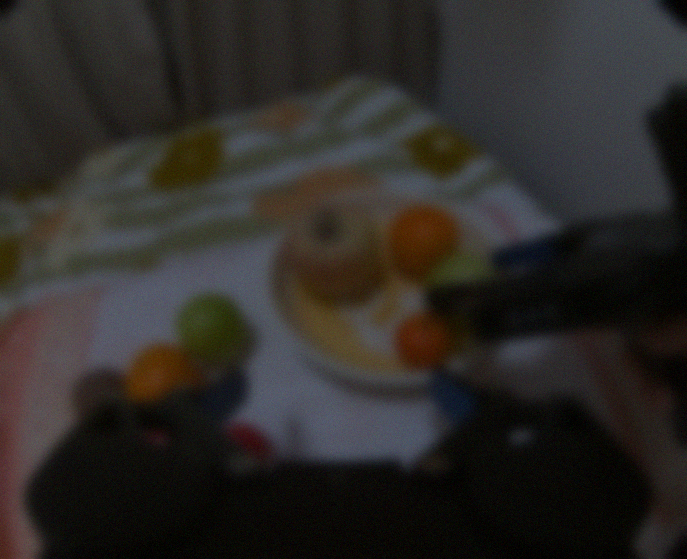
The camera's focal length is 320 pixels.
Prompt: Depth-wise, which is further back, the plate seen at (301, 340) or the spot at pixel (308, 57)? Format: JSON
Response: {"value": "spot at pixel (308, 57)"}

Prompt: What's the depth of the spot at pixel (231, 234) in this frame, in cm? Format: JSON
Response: {"value_cm": 58.6}

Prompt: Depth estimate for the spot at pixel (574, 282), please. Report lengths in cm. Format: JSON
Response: {"value_cm": 9.2}

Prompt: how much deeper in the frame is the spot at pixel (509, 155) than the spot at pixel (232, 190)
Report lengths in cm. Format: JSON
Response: {"value_cm": 16.5}

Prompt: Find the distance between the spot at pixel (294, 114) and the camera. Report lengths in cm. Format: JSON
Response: {"value_cm": 93.4}

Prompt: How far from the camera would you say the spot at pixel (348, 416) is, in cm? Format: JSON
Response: {"value_cm": 20.7}

